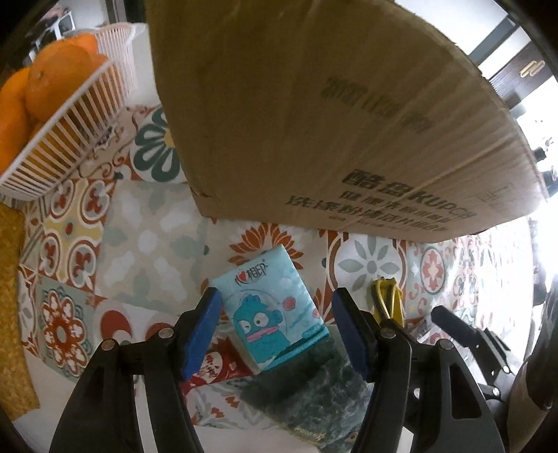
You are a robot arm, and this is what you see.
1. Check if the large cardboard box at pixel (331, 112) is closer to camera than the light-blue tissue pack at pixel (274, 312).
Yes.
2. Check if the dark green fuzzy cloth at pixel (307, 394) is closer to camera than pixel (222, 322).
Yes.
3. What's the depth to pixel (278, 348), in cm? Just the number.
11.9
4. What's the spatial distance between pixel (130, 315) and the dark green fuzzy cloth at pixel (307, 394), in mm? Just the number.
139
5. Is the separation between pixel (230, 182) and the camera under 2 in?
No.
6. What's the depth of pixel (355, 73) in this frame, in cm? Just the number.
3.5
